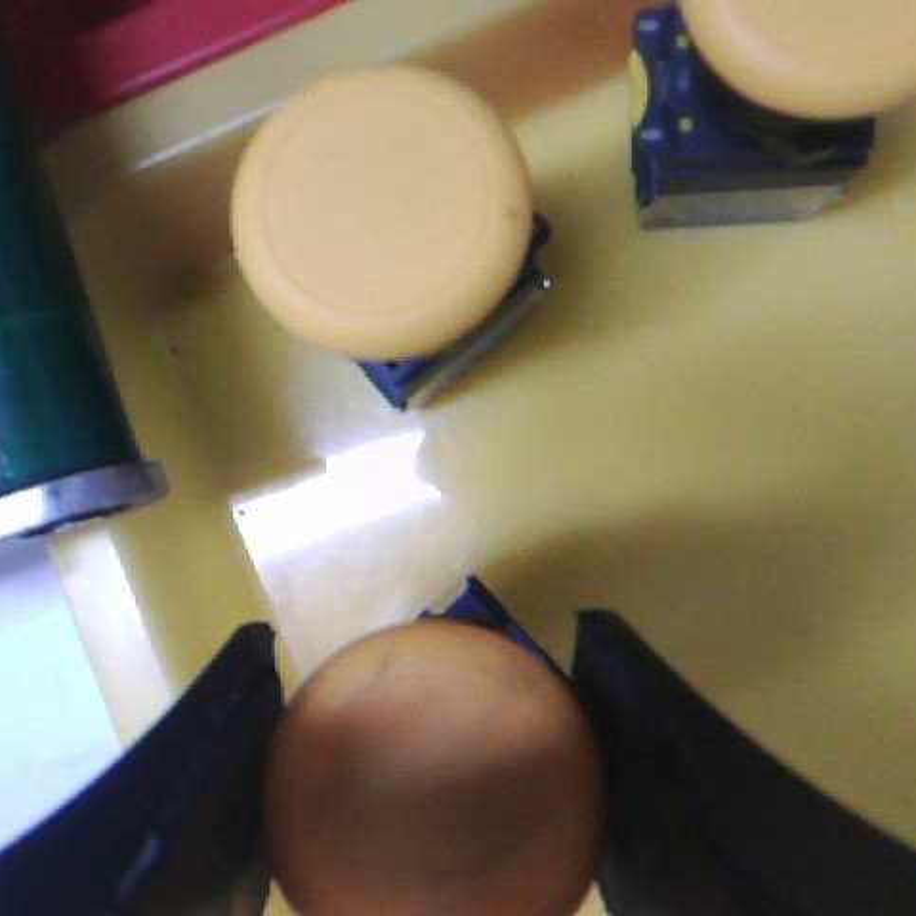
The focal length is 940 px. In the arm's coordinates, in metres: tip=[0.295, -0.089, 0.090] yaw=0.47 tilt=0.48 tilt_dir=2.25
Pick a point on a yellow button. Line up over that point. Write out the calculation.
Yellow button: at (437, 773)
Spot straight below the gripper: (444, 694)
Offset right in the image ~ 0.002 m
Offset up in the image ~ -0.004 m
Image right, in the arm's axes = (cos(yaw), sin(yaw)) = (cos(0.47), sin(0.47)) = (0.892, 0.453)
Image up, in the arm's axes = (-sin(yaw), cos(yaw)) = (-0.453, 0.892)
Move = offset right * image right + offset up * image up = 0.002 * (0.892, 0.453) + (-0.004) * (-0.453, 0.892) = (0.004, -0.003) m
New position = tip + move = (0.295, -0.089) + (0.004, -0.003) = (0.299, -0.092) m
Distance to move = sqrt(0.004**2 + (-0.003)**2) = 0.005 m
Lined up to begin with (within 0.02 m)? 0.005 < 0.02, so yes
